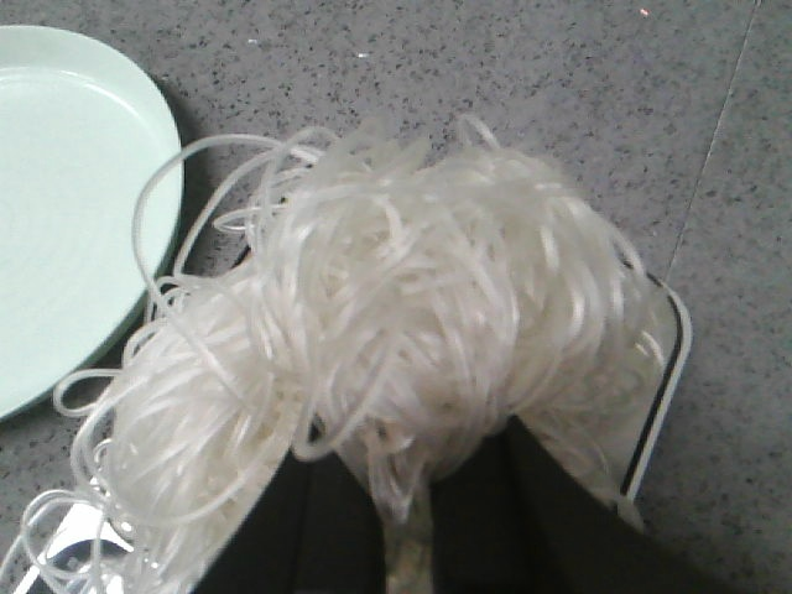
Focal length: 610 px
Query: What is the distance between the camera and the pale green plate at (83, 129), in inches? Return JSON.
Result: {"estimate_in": 10.5}
